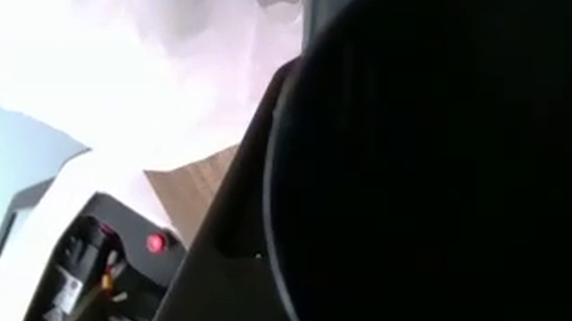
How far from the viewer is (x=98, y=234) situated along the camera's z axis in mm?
923

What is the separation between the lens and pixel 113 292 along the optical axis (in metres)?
0.923

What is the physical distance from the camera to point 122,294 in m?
0.920

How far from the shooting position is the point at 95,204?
0.922m

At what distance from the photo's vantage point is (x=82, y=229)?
3.061ft

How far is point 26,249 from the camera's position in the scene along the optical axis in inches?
37.85
